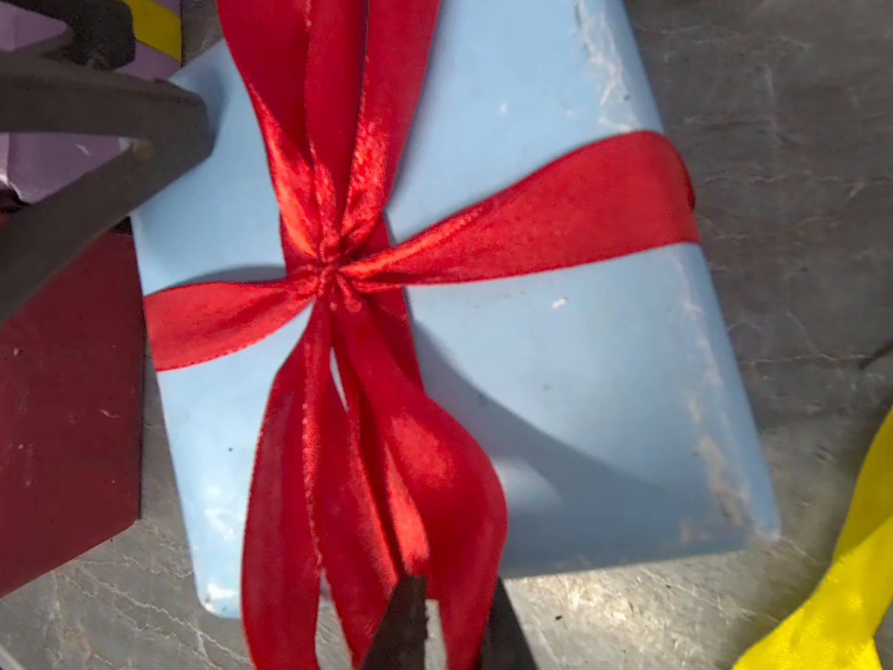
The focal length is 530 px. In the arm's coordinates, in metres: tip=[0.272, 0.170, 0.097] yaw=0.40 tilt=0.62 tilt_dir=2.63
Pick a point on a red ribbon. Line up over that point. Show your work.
Red ribbon: pixel (378, 501)
Going straight down, the gripper lands at: (551, 477)
Error right in the picture ~ -0.009 m
Error up in the picture ~ 0.020 m (measured in the arm's xy plane; from this camera angle, the point appears below the landing spot)
Picture right, in the arm's axes = (cos(yaw), sin(yaw)) = (cos(0.40), sin(0.40)) = (0.921, 0.389)
Picture up, in the arm's axes = (-sin(yaw), cos(yaw)) = (-0.389, 0.921)
Move = error right * picture right + error up * picture up = -0.009 * (0.921, 0.389) + 0.020 * (-0.389, 0.921) = (-0.016, 0.015) m
New position = tip + move = (0.272, 0.170) + (-0.016, 0.015) = (0.256, 0.185) m
Distance to move = sqrt((-0.016)**2 + 0.015**2) = 0.022 m
Lined up before the move (within 0.02 m)? 0.022 >= 0.02, so no
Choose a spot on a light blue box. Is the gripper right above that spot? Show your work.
Light blue box: pixel (582, 366)
Going straight down, the gripper lands at: (551, 477)
Error right in the picture ~ 0.024 m
Error up in the picture ~ 0.042 m
Picture right, in the arm's axes = (cos(yaw), sin(yaw)) = (cos(0.40), sin(0.40)) = (0.921, 0.389)
Picture up, in the arm's axes = (-sin(yaw), cos(yaw)) = (-0.389, 0.921)
Move = error right * picture right + error up * picture up = 0.024 * (0.921, 0.389) + 0.042 * (-0.389, 0.921) = (0.006, 0.048) m
New position = tip + move = (0.272, 0.170) + (0.006, 0.048) = (0.278, 0.218) m
Distance to move = sqrt(0.006**2 + 0.048**2) = 0.048 m
Lined up (within 0.02 m)? 0.048 >= 0.02, so no
